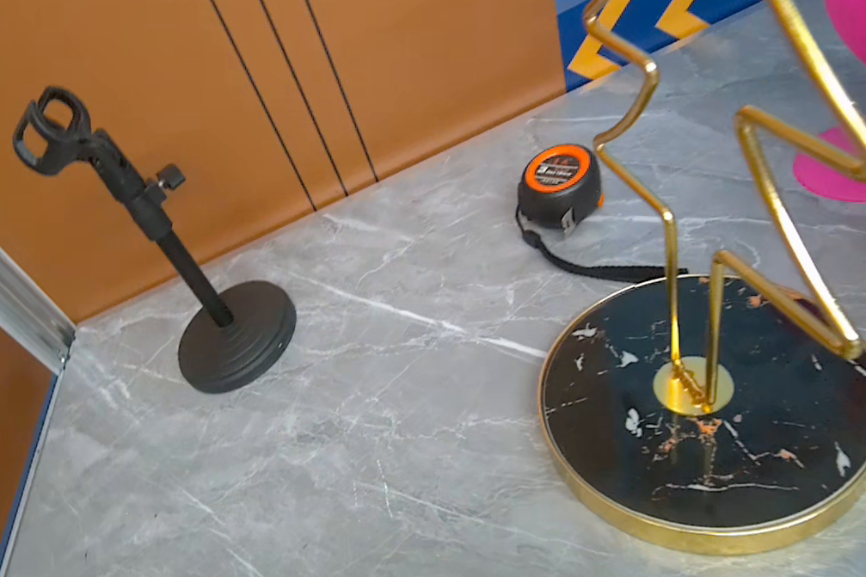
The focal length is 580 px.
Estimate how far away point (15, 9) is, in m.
0.476
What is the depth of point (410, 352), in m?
0.423
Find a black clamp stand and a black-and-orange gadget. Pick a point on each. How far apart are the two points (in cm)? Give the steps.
Black clamp stand: pixel (237, 335), depth ~ 48.2 cm
Black-and-orange gadget: pixel (558, 193), depth ~ 41.1 cm
Offset in the image plane ~ 25.8 cm
Depth offset = 48.2 - 41.1 = 7.1 cm
Distance = sqrt(offset in the image plane**2 + depth offset**2) = sqrt(25.8**2 + 7.1**2) = 26.8 cm
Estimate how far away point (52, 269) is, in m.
0.642
